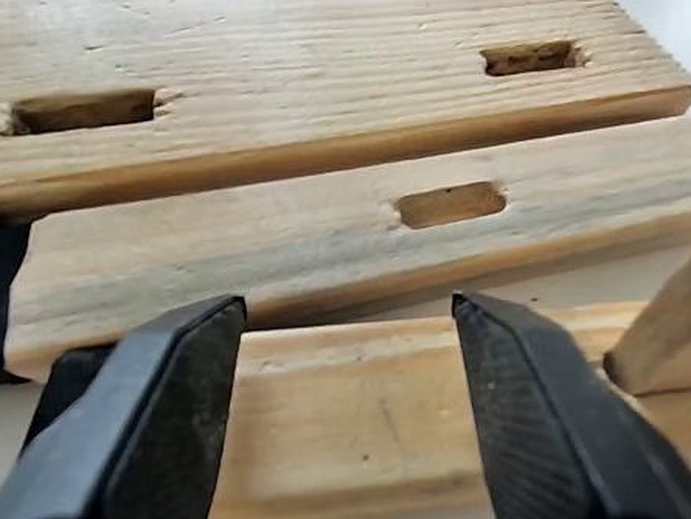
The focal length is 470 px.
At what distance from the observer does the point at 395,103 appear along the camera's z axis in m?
0.136

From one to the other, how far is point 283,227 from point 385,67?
6.5 cm

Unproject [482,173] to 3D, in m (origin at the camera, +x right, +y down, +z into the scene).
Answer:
(0.037, -0.023, 0.127)

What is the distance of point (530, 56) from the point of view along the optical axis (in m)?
0.157

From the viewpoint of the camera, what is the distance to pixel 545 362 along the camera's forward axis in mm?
64

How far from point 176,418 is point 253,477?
0.037 meters

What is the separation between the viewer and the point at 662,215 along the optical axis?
0.402ft

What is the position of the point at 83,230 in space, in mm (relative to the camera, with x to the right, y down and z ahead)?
(-62, -7, 115)

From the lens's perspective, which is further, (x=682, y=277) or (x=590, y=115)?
(x=590, y=115)

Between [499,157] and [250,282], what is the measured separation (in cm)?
7.6

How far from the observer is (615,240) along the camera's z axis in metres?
0.122

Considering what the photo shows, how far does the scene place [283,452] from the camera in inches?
3.83

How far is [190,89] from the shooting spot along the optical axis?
13.6 cm

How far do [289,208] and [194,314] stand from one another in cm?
4.4

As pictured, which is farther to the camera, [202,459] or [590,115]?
[590,115]

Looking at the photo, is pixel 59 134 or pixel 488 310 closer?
pixel 488 310

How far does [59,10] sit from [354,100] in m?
0.097

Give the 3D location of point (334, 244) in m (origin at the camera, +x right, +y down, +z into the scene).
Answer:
(-0.003, -0.003, 0.113)

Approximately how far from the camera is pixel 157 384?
6.3 centimetres

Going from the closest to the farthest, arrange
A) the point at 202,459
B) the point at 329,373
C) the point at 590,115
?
the point at 202,459 < the point at 329,373 < the point at 590,115

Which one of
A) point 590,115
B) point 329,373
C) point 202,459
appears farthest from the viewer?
point 590,115

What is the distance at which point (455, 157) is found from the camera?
0.426ft

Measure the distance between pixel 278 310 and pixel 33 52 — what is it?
107mm
